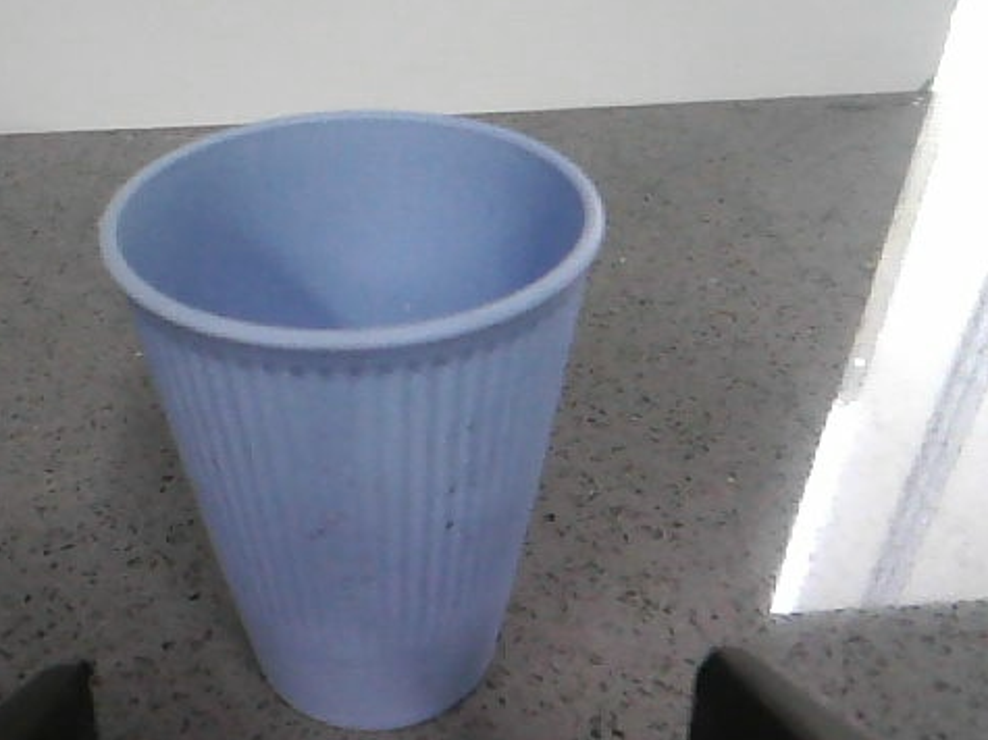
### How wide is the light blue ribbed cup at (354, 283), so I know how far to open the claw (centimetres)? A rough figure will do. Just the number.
7

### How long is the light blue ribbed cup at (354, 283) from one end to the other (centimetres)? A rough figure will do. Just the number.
11

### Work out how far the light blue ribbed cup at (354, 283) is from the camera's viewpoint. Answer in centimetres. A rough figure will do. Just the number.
22

